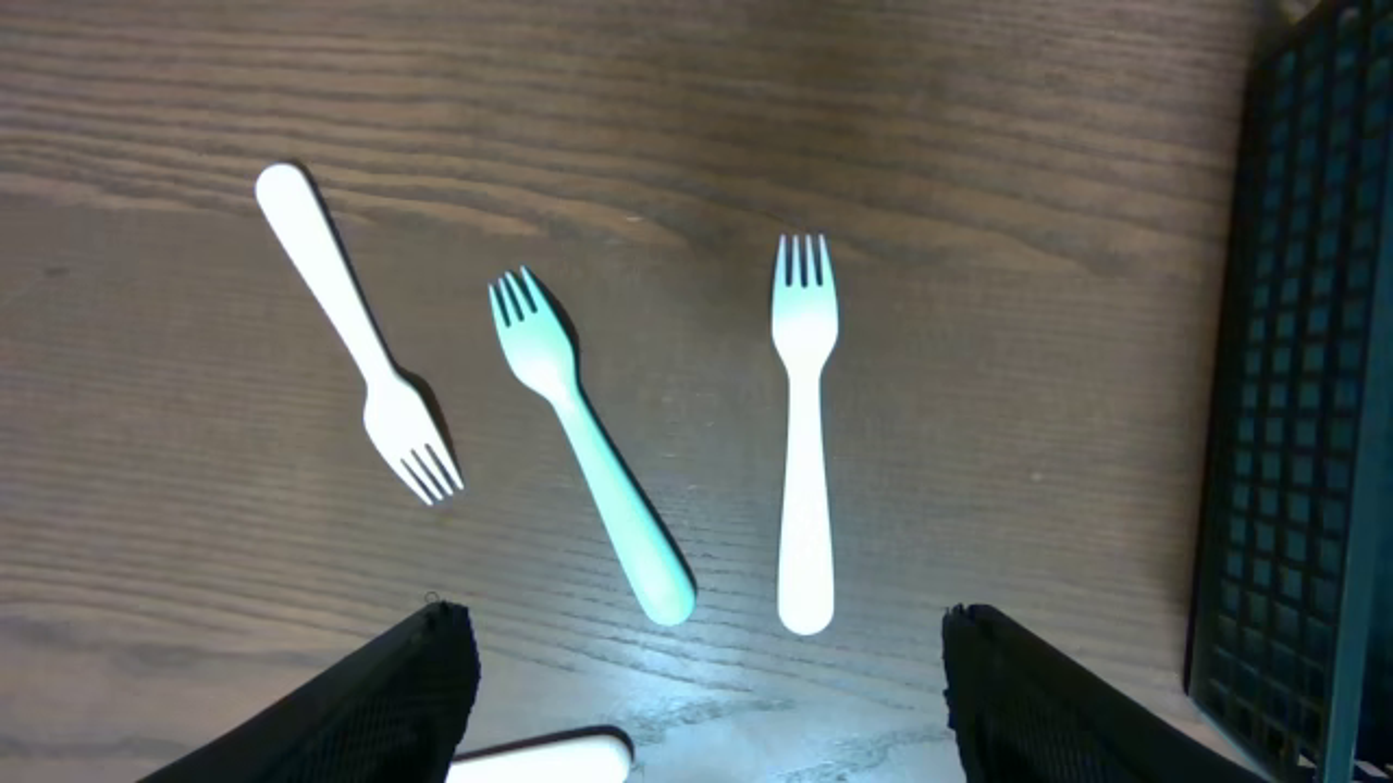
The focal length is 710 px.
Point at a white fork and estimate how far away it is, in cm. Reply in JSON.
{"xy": [806, 290], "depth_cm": 27.9}
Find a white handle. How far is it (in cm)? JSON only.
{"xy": [288, 199], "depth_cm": 29.9}
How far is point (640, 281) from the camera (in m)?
0.293
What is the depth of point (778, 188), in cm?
29.1
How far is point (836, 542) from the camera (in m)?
0.287
